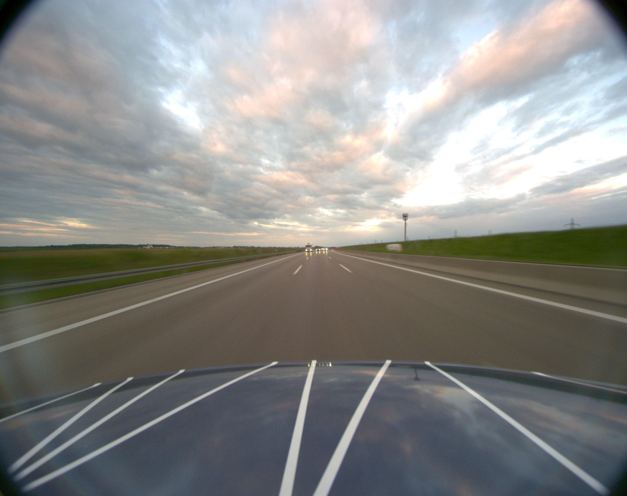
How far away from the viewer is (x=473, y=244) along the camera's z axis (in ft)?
143

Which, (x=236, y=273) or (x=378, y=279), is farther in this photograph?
(x=236, y=273)

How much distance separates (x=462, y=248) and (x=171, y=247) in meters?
49.8

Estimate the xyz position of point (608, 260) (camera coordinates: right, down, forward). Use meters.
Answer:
(28.66, 0.98, 21.45)

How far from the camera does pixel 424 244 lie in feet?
213

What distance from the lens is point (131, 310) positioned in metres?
6.51

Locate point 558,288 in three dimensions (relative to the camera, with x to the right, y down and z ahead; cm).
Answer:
(707, 108, 638)

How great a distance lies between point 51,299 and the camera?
7790 mm

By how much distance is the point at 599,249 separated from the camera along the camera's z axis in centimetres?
2304

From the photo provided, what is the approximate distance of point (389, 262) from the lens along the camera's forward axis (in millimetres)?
21128

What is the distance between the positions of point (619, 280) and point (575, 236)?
111 ft

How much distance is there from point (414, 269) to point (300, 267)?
9.13 metres

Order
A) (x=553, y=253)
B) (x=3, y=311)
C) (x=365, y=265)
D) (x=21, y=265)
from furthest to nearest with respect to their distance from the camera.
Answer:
(x=553, y=253)
(x=365, y=265)
(x=21, y=265)
(x=3, y=311)

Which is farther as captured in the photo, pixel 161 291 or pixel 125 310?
pixel 161 291

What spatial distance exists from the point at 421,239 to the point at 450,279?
6805 cm

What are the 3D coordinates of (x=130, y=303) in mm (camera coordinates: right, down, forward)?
(-6194, 1775, 7410)

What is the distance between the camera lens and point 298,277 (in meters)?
12.6

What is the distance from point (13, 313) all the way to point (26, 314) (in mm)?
304

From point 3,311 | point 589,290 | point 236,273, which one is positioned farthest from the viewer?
point 236,273

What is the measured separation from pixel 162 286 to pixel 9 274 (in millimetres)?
4934

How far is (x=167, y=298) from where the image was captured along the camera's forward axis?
8.01 metres

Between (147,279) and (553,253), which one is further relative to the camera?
(553,253)

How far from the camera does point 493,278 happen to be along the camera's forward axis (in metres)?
8.69
